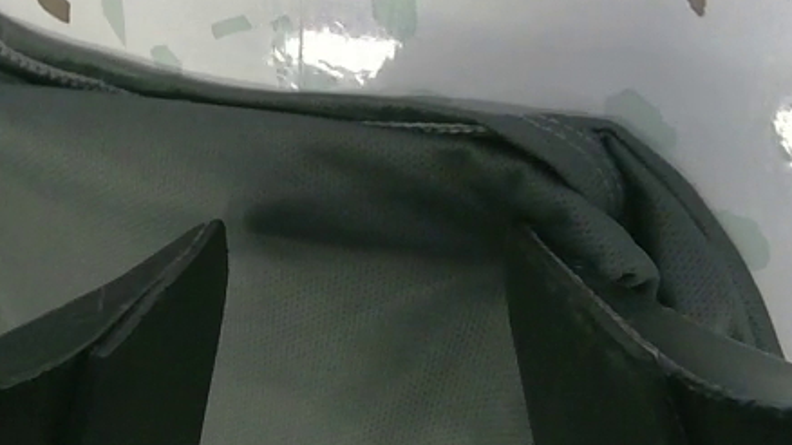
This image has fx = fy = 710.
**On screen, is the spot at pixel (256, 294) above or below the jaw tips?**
In the camera image, the spot at pixel (256, 294) is below the jaw tips.

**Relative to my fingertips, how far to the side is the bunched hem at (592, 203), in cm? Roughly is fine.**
Around 4 cm right.

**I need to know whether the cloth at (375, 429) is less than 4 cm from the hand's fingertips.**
no

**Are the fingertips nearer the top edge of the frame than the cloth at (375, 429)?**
Yes.

